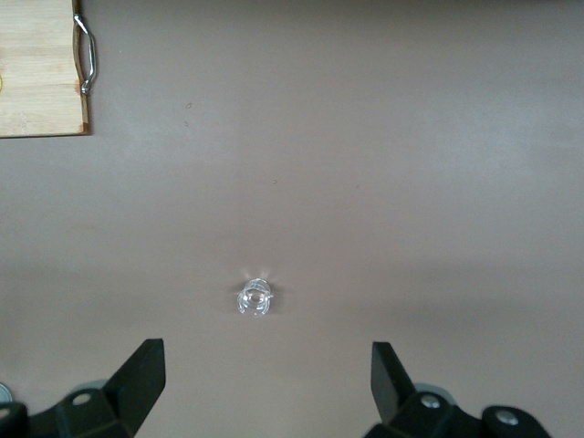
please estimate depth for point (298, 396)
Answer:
Around 607 millimeters.
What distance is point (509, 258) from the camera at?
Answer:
Estimated at 579 millimeters.
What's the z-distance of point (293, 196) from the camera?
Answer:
I'd say 570 millimeters.
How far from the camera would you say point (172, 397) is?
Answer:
Somewhere near 608 millimeters.
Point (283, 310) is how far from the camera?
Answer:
It's about 591 millimeters away.
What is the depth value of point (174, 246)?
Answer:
Depth: 579 millimeters.
